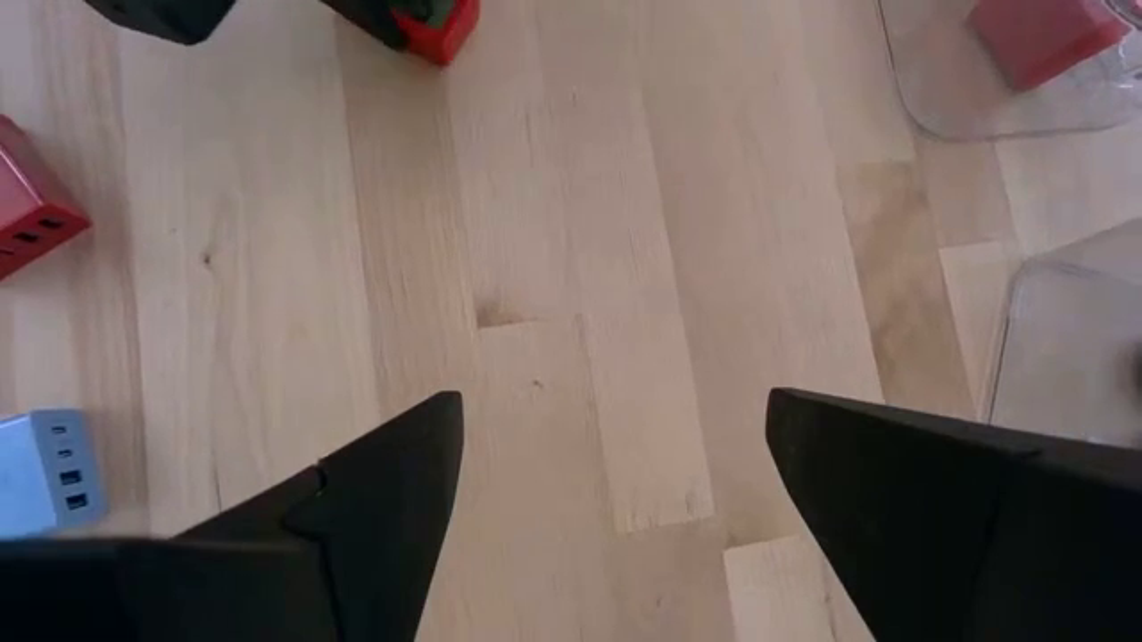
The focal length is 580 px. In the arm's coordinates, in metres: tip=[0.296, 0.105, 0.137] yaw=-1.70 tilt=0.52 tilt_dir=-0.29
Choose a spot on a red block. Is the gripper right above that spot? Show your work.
Red block: pixel (41, 214)
Spot straight below the gripper: (560, 412)
Gap right in the image ≈ -0.206 m
Gap up in the image ≈ 0.076 m
Image right, in the arm's axes = (cos(yaw), sin(yaw)) = (cos(-1.70), sin(-1.70)) = (-0.129, -0.992)
Image up, in the arm's axes = (-sin(yaw), cos(yaw)) = (0.992, -0.129)
Move = gap right × image right + gap up × image up = -0.206 × (-0.129, -0.992) + 0.076 × (0.992, -0.129) = (0.102, 0.195) m
Target = tip + move = (0.296, 0.105) + (0.102, 0.195) = (0.398, 0.300) m
Distance to move = √(0.102² + 0.195²) = 0.220 m
Lined up (within 0.02 m)? 0.220 ≥ 0.02, so no
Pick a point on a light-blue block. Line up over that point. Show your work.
Light-blue block: pixel (54, 498)
Spot straight below the gripper: (560, 412)
Gap right in the image ≈ -0.188 m
Gap up in the image ≈ -0.031 m
Image right, in the arm's axes = (cos(yaw), sin(yaw)) = (cos(-1.70), sin(-1.70)) = (-0.129, -0.992)
Image up, in the arm's axes = (-sin(yaw), cos(yaw)) = (0.992, -0.129)
Move = gap right × image right + gap up × image up = -0.188 × (-0.129, -0.992) + (-0.031) × (0.992, -0.129) = (-0.006, 0.190) m
Target = tip + move = (0.296, 0.105) + (-0.006, 0.190) = (0.290, 0.295) m
Distance to move = √((-0.006)² + 0.190²) = 0.190 m
Lined up already (within 0.02 m)? 0.190 ≥ 0.02, so no
